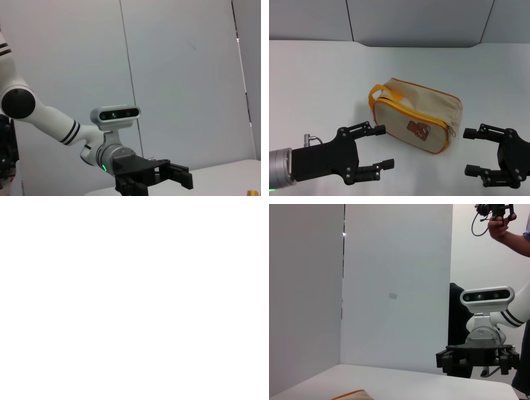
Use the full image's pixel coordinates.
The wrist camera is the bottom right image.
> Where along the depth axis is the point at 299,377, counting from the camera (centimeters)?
Around 73.5cm.
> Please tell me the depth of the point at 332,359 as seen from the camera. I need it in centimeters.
Roughly 92.2cm.
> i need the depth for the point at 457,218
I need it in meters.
Roughly 1.848m.
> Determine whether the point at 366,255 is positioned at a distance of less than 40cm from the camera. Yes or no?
No.
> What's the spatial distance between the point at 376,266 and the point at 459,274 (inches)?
Just about 41.5in.
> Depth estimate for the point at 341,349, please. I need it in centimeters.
97.0cm from the camera.
